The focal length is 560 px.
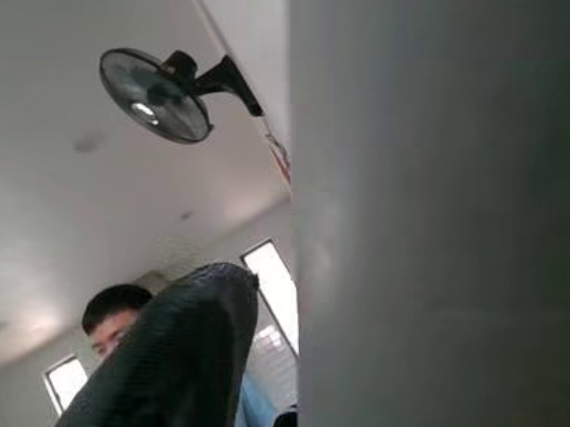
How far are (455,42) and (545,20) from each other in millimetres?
14

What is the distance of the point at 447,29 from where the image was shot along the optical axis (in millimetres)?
82

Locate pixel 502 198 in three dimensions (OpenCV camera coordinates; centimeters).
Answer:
(3.2, -0.2, 8.0)

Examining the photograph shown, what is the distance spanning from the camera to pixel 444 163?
0.089 metres

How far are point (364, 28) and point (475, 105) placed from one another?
0.080ft

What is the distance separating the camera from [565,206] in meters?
0.074

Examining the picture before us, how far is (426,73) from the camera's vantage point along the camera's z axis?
0.088 metres

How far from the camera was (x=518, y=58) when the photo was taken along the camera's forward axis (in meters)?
0.076

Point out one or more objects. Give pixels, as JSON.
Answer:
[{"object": "wall fan", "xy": [159, 93]}]

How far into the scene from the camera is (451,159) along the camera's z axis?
0.088 m

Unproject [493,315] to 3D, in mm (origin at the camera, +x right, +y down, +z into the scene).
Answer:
(31, 15, 80)

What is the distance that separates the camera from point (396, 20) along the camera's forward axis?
0.084 m

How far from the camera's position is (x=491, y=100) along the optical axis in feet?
0.263
